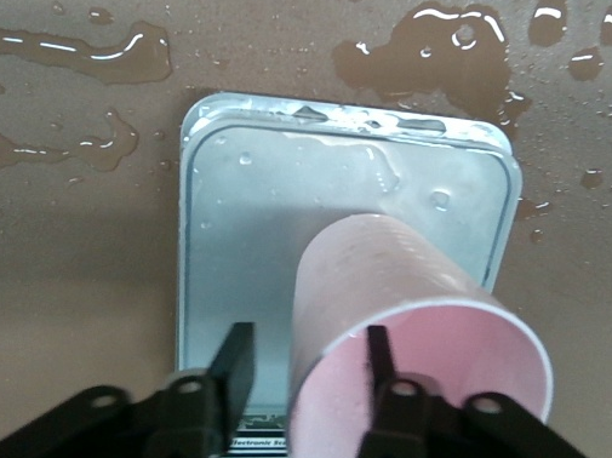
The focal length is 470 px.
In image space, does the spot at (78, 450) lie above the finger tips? no
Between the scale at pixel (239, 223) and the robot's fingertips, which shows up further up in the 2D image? the scale at pixel (239, 223)
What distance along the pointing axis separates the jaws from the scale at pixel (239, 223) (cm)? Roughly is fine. 3 cm
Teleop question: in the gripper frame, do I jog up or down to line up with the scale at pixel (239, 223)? up
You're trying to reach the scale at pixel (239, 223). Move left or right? left
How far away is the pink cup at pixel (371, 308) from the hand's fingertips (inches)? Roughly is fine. 2 in
